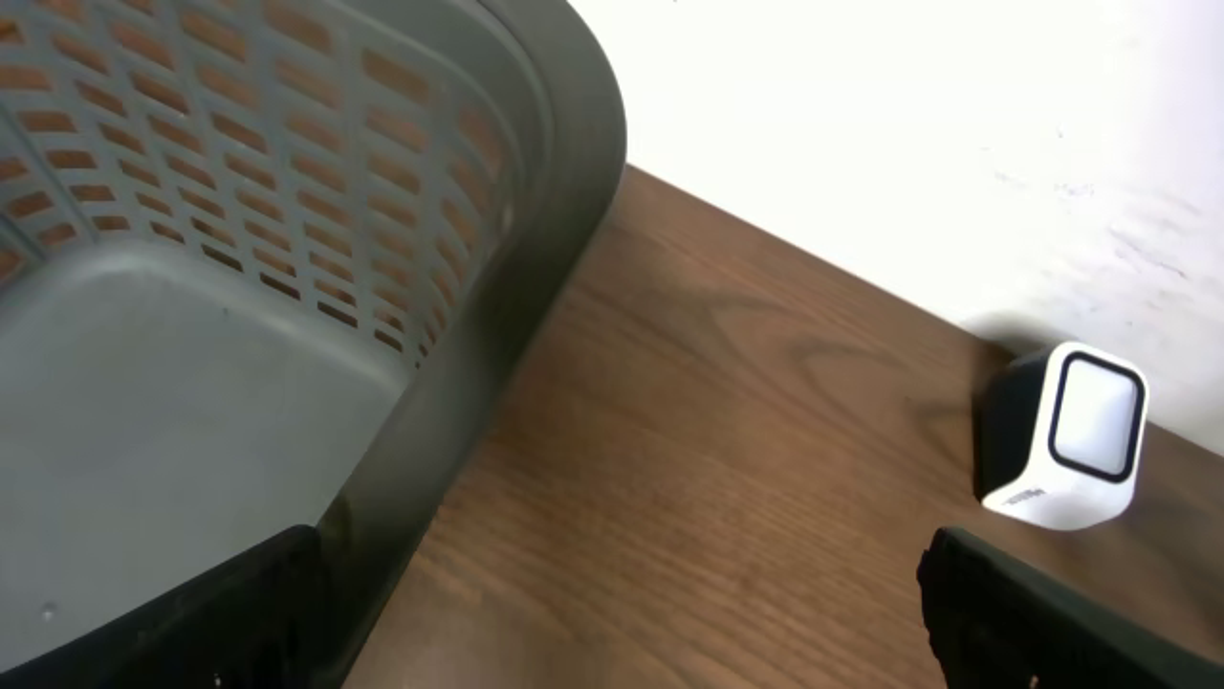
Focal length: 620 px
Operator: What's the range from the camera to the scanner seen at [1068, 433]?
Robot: roughly 43.5 centimeters
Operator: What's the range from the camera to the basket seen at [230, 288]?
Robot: roughly 37.4 centimeters
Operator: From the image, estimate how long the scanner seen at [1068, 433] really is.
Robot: roughly 14.2 centimeters
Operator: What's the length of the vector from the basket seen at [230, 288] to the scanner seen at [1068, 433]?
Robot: roughly 56.6 centimeters
